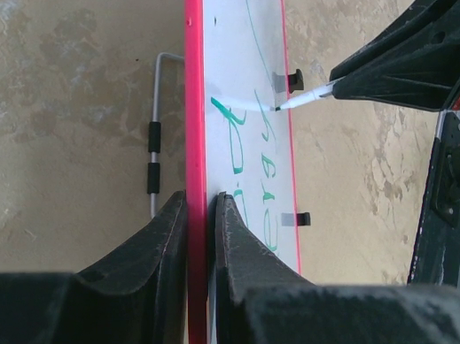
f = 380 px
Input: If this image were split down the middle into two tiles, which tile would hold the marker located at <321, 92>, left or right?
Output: Right
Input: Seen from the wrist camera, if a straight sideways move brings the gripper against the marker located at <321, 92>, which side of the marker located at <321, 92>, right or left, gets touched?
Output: Left
